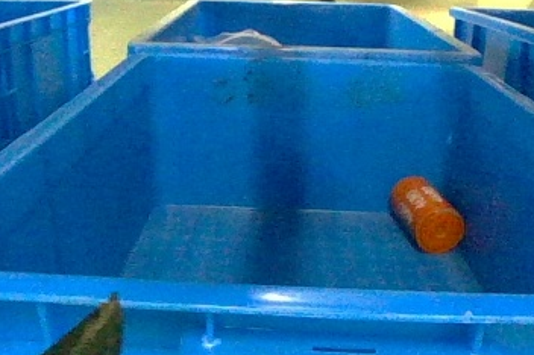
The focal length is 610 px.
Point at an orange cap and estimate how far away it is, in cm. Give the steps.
Position in the image: (427, 216)
Edge pixels: (409, 233), (444, 197)
Apparent size = sqrt((444 - 409)^2 + (233 - 197)^2) = 50 px
Physical size ≈ 4.5 cm
Depth = focal length * physical size / apparent size = 610 * 4.5 / 50 = 54.9 cm
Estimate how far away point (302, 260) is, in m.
0.533
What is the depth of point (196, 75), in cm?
57.5
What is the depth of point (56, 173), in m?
0.344
